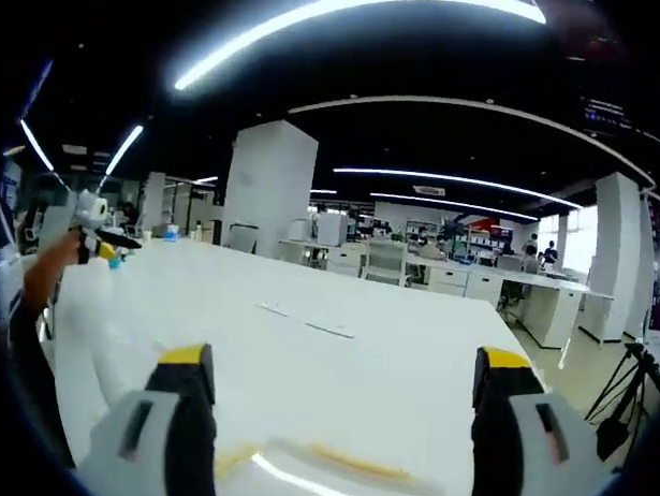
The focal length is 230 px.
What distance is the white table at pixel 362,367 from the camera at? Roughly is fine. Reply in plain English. 36 cm or so.
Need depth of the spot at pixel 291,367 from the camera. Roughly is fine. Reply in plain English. 34 cm from the camera.
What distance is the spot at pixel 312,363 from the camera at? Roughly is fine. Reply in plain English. The camera is 36 cm from the spot at pixel 312,363.
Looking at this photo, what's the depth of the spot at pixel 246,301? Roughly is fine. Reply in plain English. Somewhere near 62 cm.
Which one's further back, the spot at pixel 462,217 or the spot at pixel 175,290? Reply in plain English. The spot at pixel 462,217 is the more distant one.
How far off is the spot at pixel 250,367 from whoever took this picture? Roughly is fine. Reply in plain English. Somewhere near 32 cm.
